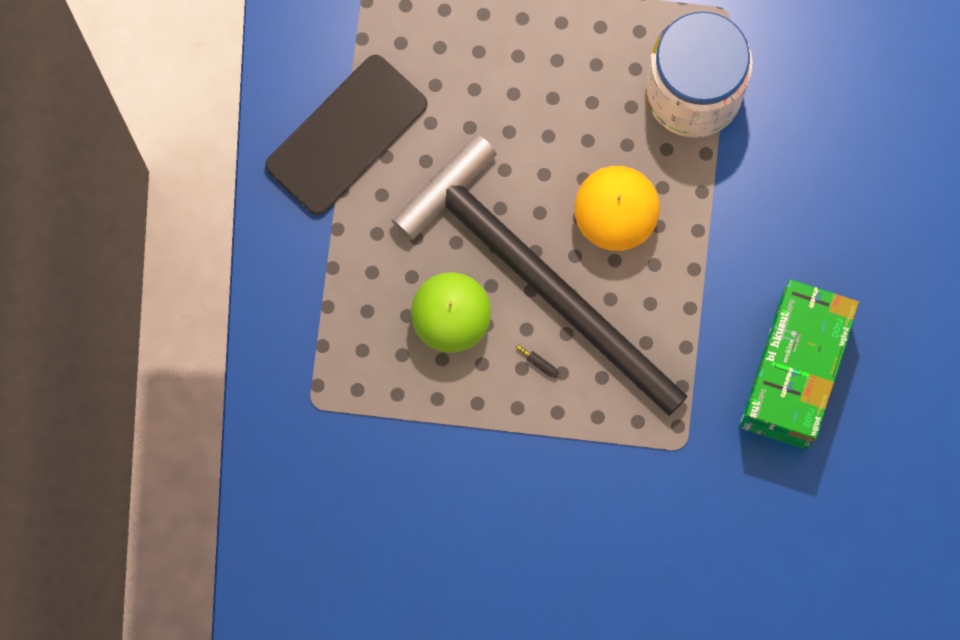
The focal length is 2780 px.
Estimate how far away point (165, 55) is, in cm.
341.9
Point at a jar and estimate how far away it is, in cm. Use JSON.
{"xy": [698, 74], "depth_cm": 243.0}
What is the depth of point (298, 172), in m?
2.525
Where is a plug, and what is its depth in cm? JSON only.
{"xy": [540, 363], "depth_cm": 249.0}
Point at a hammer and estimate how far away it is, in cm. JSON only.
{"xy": [529, 267], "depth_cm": 249.1}
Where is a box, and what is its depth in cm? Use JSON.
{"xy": [799, 364], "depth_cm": 243.0}
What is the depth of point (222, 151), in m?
3.396
